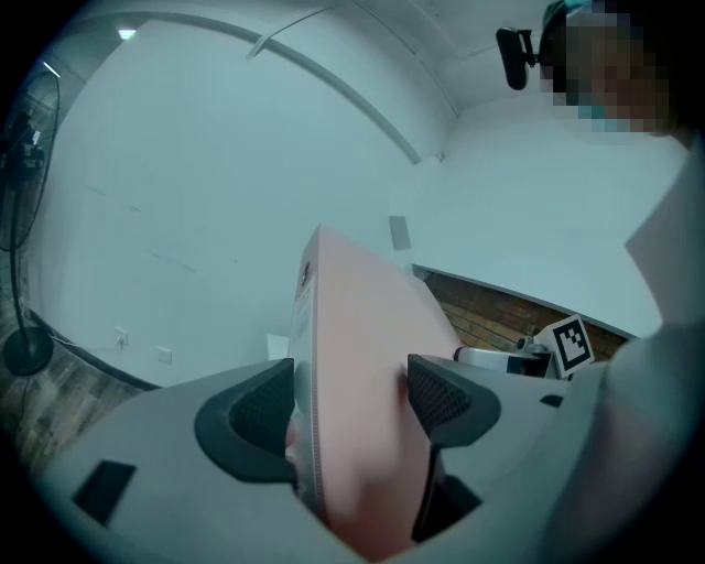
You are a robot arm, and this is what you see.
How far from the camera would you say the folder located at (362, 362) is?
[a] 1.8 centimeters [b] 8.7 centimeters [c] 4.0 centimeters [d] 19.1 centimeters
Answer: [b]
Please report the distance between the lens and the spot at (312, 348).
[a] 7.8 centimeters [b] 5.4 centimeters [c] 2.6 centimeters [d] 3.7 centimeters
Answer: [a]
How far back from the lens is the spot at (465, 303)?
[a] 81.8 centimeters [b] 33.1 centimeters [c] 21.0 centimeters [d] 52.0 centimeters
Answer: [a]
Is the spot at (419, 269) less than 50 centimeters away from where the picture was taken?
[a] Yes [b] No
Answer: [b]
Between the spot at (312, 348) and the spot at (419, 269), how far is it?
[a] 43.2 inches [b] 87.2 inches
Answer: [a]
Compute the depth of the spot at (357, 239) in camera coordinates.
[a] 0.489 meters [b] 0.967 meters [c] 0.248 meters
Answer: [b]
